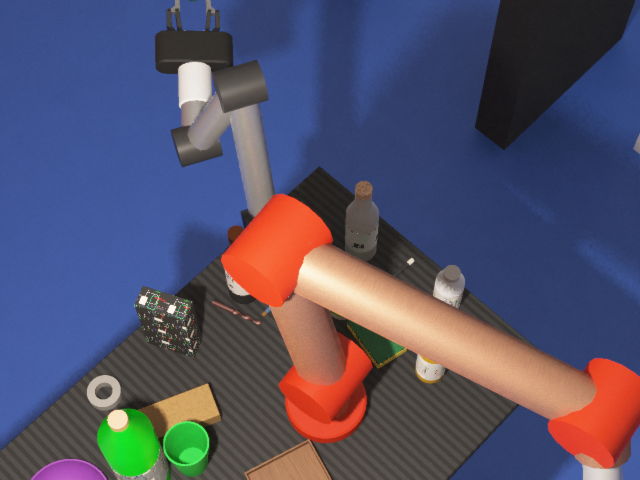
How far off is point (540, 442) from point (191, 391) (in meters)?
1.22

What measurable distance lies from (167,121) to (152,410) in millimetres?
1510

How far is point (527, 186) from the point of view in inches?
132.24

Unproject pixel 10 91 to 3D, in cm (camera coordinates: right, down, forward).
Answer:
(-90.6, -43.5, 351.5)

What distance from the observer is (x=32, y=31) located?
3613 mm

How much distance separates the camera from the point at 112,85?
352.2 centimetres

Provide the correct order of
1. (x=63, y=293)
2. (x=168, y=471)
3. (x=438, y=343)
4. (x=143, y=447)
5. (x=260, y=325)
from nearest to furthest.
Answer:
(x=438, y=343)
(x=143, y=447)
(x=168, y=471)
(x=260, y=325)
(x=63, y=293)

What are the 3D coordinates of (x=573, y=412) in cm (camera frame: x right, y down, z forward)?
(36.3, 24.7, 172.1)

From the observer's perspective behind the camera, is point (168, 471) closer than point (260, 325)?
Yes

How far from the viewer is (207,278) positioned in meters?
2.26

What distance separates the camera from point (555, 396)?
67.51 inches

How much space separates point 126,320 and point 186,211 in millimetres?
357

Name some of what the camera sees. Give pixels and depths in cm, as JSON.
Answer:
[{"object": "bottle", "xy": [132, 447], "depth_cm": 184.7}]

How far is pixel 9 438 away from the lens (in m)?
3.04

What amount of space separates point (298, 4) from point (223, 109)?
1.78 m

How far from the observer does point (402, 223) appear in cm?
330.9

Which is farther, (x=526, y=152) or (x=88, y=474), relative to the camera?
(x=526, y=152)

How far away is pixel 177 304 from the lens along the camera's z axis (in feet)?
6.71
